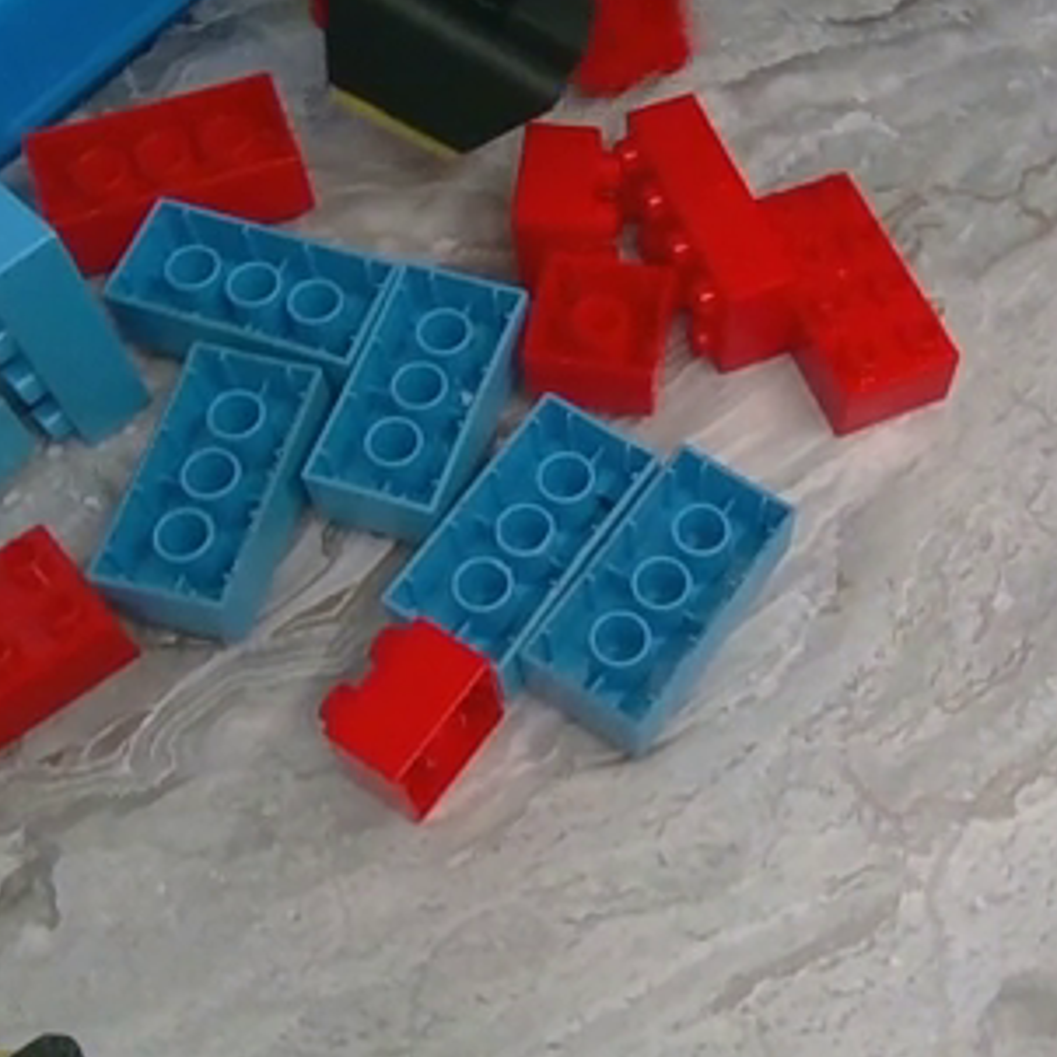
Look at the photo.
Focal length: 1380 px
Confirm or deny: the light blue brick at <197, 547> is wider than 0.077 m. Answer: nope
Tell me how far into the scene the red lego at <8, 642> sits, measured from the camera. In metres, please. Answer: About 0.291 m.
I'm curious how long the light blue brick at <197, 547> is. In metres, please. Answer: I'd guess 0.068 m.
